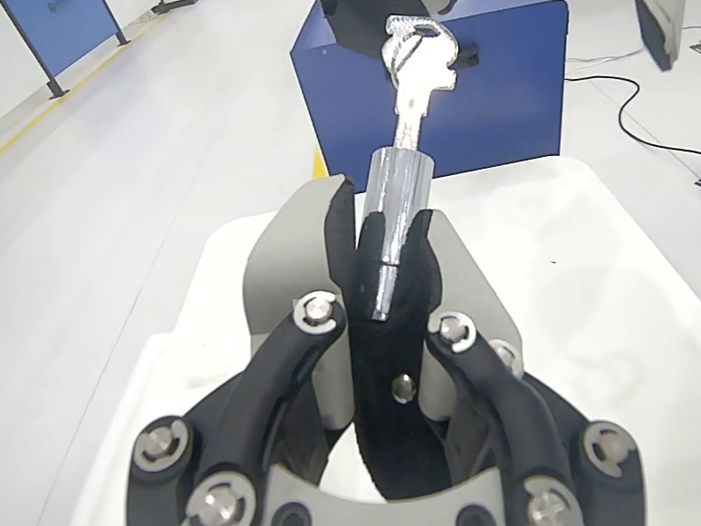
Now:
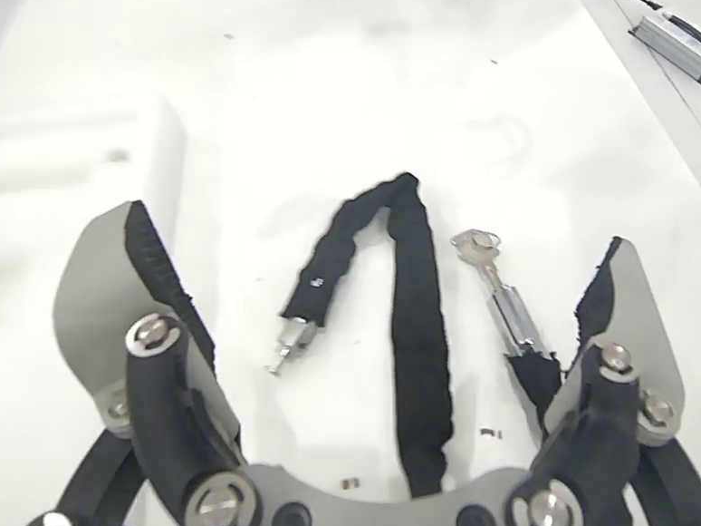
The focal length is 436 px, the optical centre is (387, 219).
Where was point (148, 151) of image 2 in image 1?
hidden
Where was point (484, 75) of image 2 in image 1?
[546, 275]
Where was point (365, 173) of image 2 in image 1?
hidden
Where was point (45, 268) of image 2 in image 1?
hidden
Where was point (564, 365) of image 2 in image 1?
hidden
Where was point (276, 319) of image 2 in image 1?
hidden
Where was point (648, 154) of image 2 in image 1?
[691, 332]
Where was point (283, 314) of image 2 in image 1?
hidden
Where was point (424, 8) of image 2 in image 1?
[494, 223]
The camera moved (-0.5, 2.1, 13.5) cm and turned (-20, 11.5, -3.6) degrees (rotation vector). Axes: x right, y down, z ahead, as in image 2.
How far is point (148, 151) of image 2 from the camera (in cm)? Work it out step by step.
Match in image 1: hidden, so can't triangulate
Depth by eye ≈ 30.0 cm
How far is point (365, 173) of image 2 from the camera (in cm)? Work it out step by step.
Match in image 1: hidden, so can't triangulate
Depth by eye ≈ 33.1 cm
